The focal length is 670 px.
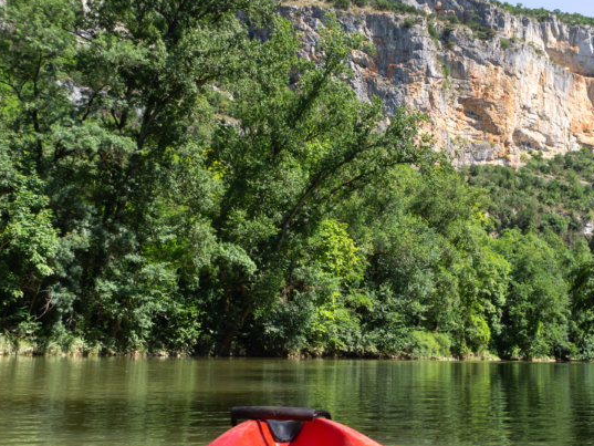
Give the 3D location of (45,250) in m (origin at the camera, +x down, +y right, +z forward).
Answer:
(0.78, -7.08, 19.96)

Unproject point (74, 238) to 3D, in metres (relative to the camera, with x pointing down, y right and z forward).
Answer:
(0.44, -6.45, 20.44)

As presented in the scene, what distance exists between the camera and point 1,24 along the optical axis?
21847 mm

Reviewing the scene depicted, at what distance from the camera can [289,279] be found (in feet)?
88.6

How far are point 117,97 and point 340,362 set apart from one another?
12.2m

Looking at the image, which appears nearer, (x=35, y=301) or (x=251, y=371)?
(x=251, y=371)

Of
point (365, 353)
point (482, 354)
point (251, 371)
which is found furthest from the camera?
point (482, 354)

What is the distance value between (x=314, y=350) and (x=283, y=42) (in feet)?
42.5

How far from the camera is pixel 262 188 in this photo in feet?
84.1

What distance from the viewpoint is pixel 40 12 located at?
20.8 metres

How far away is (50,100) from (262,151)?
7.95 m

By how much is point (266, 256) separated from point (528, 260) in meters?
34.9

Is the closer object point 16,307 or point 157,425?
point 157,425

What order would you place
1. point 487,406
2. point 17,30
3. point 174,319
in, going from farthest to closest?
1. point 174,319
2. point 17,30
3. point 487,406

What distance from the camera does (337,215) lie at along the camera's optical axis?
30977 mm

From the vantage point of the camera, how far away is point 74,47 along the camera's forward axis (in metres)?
20.7

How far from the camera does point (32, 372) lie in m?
13.4

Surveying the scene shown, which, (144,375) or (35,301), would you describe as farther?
(35,301)

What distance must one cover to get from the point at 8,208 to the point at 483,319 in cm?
3223

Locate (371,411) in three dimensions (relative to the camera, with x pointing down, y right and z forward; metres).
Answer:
(2.20, 0.87, 7.82)

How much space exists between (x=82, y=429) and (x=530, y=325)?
5008cm

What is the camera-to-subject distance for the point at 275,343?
27062 mm

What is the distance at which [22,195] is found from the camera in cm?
1988
